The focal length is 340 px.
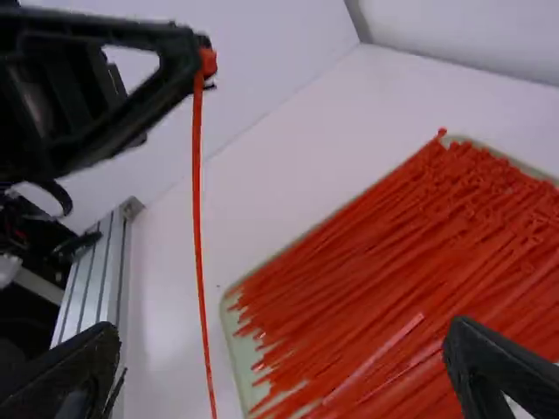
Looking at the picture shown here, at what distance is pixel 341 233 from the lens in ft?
1.359

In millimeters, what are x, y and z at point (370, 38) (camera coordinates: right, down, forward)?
(199, -386, 752)

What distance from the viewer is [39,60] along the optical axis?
0.435 feet

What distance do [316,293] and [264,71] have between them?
20.63 inches

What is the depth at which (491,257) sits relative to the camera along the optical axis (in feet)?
0.988

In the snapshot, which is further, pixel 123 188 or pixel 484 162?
pixel 123 188

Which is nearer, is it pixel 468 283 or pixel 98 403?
pixel 98 403

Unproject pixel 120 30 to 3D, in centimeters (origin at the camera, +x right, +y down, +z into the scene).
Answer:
(-5.9, -6.7, 12.5)

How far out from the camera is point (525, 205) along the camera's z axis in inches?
12.50

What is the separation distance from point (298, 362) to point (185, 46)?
30.4 cm

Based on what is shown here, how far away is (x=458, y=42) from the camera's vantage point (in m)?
0.531

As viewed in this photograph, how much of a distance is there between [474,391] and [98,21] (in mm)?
166

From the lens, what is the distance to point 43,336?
0.970 metres

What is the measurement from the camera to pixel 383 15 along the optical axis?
2.174 feet

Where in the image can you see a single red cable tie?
(196, 219)

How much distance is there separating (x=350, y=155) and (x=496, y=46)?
0.812 ft

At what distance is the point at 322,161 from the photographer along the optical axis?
1.789ft

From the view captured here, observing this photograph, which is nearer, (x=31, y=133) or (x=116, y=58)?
(x=31, y=133)
